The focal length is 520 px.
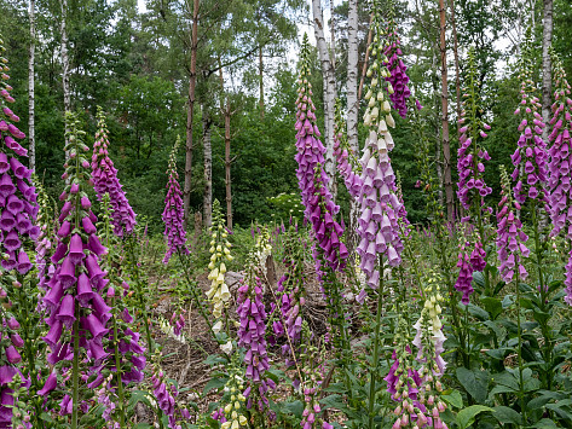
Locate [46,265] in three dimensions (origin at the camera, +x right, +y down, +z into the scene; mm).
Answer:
(-1271, 272, 2937)

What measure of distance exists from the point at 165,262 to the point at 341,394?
175 inches

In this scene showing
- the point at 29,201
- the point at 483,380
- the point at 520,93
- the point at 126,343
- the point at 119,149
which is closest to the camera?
the point at 126,343

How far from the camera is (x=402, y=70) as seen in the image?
5.42 meters

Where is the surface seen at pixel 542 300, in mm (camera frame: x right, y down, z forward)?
(1941, 649, 3806)

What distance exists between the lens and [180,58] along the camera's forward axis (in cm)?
1634

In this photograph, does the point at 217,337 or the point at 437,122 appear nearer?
the point at 217,337

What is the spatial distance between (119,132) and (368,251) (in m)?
27.5

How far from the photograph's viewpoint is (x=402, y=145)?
2490 cm

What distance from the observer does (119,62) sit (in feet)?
102

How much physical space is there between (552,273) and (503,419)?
1452mm

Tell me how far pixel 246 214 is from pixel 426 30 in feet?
37.9

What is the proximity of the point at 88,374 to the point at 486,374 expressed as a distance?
267cm

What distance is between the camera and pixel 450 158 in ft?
59.7

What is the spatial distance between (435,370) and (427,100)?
936 inches

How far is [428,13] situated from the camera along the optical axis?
21858mm

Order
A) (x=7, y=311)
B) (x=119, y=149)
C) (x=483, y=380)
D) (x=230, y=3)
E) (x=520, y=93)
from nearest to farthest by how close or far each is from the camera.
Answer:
(x=7, y=311) < (x=483, y=380) < (x=520, y=93) < (x=230, y=3) < (x=119, y=149)

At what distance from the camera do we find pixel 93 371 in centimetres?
212

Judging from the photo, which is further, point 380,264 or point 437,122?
point 437,122

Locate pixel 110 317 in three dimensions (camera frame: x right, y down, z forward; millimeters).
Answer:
(-693, 411, 2166)

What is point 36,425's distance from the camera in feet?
7.40

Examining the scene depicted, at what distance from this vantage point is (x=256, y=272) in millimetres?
3167

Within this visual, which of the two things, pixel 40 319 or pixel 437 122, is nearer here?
pixel 40 319
